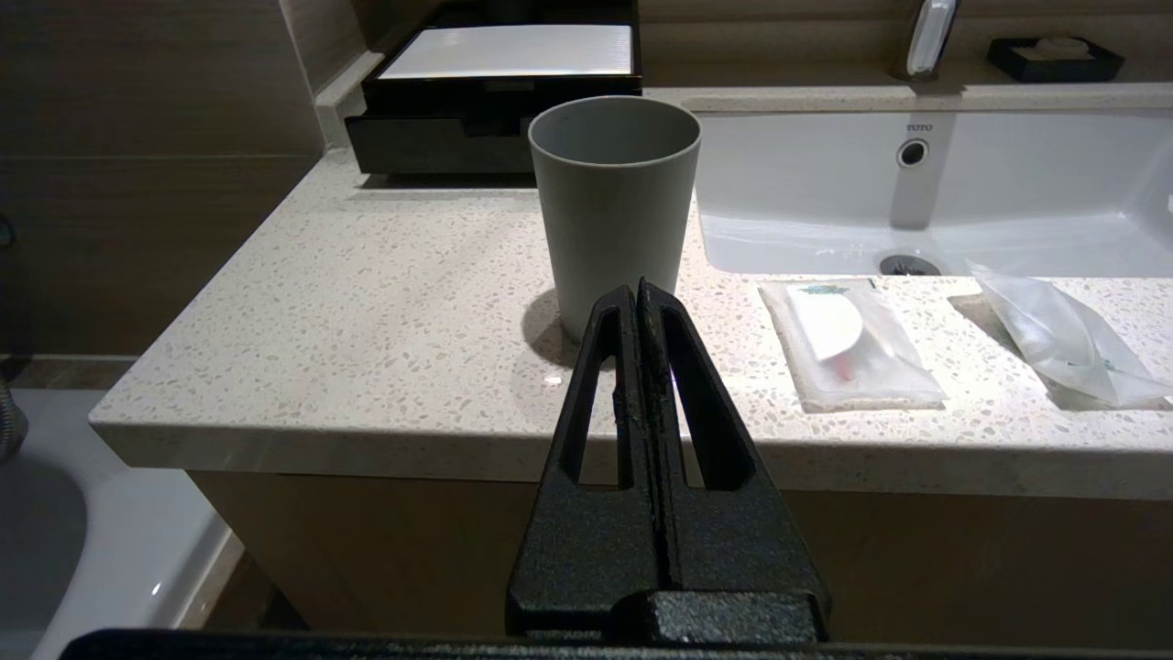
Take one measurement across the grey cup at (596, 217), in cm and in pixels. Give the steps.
Physical size ≈ 6.5 cm
Edge pixels: (544, 226), (690, 201)
Size in the image = √((690 - 544)² + (226 - 201)²) = 148 px
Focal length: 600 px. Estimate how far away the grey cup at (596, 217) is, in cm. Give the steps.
Depth = focal length · physical size / size in the image = 600 · 6.5 / 148 = 26.4 cm
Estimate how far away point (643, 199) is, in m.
0.241
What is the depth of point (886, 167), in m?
0.613
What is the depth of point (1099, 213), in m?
0.614
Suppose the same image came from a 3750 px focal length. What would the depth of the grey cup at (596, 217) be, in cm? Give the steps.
Depth = focal length · physical size / size in the image = 3750 · 6.5 / 148 = 164.7 cm
